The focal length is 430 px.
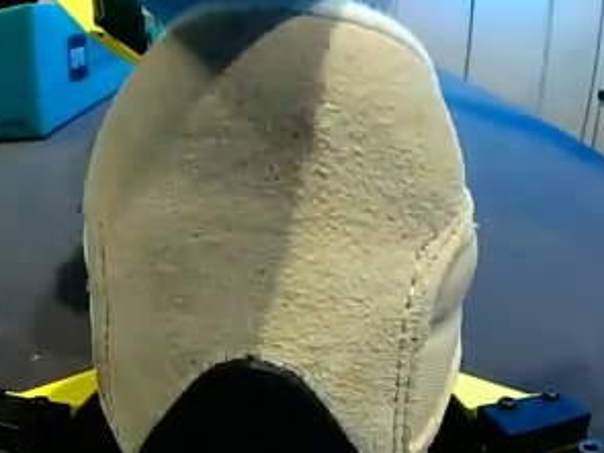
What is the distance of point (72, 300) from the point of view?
177 millimetres

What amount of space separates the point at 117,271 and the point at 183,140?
0.03 m

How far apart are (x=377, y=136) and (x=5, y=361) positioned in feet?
0.53

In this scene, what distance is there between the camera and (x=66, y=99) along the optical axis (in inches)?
16.64

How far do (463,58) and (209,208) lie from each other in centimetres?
227.1

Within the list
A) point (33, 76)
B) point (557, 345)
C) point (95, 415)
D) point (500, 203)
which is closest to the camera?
point (95, 415)

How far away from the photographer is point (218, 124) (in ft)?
0.20

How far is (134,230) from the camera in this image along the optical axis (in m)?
0.07

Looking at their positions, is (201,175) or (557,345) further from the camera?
(557,345)

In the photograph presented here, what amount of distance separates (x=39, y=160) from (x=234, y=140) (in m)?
0.35

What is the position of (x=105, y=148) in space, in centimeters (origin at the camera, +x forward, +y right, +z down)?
(6.9, -3.4, -1.3)

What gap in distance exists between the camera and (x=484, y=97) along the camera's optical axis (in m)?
0.68

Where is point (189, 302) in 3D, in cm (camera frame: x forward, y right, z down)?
(6.5, -1.7, 1.2)

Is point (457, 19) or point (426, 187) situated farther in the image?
point (457, 19)

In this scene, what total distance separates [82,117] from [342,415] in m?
0.49

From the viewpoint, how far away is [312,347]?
2.55 inches

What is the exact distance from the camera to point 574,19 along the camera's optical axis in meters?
1.79

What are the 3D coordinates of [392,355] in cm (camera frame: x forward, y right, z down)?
(6.7, 1.5, 2.1)

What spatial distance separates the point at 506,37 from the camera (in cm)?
185.7

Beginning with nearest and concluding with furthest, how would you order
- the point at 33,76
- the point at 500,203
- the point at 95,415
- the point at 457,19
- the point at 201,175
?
the point at 201,175 → the point at 95,415 → the point at 500,203 → the point at 33,76 → the point at 457,19

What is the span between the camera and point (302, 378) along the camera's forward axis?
6.4 cm
